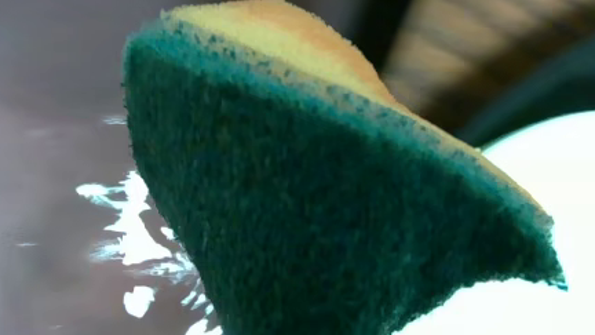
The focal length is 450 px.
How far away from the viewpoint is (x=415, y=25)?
0.597 ft

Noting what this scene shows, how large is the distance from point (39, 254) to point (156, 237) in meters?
0.048

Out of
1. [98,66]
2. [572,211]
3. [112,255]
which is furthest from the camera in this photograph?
[572,211]

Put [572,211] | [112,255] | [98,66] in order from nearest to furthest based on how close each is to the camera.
[98,66], [112,255], [572,211]

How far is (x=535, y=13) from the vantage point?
0.188 m

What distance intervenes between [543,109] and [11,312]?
0.245m

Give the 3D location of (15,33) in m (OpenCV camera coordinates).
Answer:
(-0.101, -0.048, 0.159)

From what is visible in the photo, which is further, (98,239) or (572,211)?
(572,211)

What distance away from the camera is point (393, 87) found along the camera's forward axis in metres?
0.188

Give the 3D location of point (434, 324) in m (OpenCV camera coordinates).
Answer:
(0.067, 0.078, 0.218)

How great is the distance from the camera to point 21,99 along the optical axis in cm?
16.5

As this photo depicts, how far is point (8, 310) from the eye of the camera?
186 millimetres

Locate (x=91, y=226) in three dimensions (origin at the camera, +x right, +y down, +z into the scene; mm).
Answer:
(-85, 24, 182)

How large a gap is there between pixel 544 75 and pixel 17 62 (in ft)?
0.680

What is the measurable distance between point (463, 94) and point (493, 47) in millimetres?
22

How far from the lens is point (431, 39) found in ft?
0.606

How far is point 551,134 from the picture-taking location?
19.6 centimetres

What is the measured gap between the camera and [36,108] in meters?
0.167

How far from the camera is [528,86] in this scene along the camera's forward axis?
0.191m

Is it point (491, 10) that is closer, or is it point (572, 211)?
point (491, 10)

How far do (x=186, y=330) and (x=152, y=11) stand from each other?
137 millimetres

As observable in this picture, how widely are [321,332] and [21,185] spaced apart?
15.6cm

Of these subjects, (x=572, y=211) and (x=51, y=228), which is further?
(x=572, y=211)
